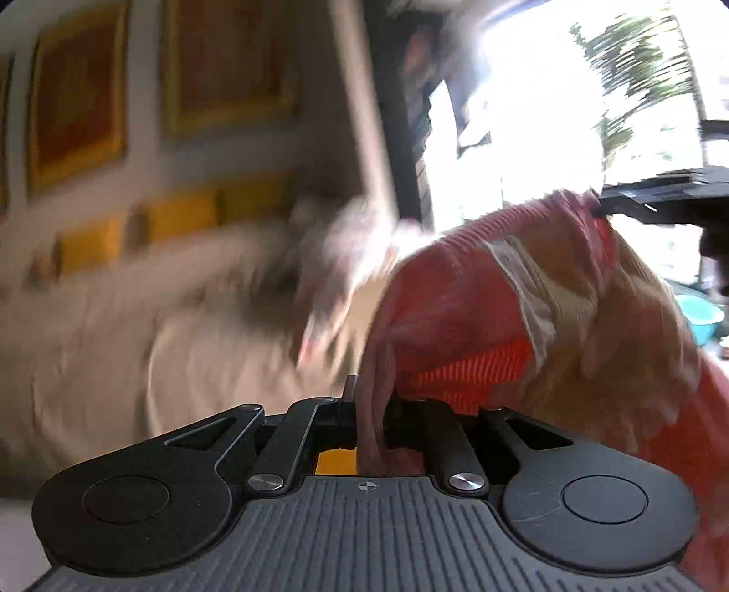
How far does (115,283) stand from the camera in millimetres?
1242

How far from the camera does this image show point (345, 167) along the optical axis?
133.5 centimetres

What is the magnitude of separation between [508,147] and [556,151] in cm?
54.9

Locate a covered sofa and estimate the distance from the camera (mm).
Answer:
[114, 328], 1113 mm

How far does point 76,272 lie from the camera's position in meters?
1.22

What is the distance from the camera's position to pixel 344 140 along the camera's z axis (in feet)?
4.17

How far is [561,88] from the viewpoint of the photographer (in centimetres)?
163.3

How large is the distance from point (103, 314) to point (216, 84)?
4.049ft

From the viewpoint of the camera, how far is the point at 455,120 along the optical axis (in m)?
2.58

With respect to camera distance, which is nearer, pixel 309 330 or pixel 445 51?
pixel 309 330

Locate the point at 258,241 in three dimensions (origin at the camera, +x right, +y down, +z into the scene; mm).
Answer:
(-460, -252, 1404)

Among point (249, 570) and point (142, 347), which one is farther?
point (142, 347)

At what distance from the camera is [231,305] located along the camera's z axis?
1.18 m

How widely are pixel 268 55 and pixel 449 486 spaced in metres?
1.90

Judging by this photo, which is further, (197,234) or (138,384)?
(197,234)

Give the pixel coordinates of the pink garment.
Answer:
(524, 310)

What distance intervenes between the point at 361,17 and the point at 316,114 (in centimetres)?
53.6

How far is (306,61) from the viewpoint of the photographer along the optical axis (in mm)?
1353

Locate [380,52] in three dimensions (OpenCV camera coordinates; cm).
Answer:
(7.0, -109.9, 121.4)
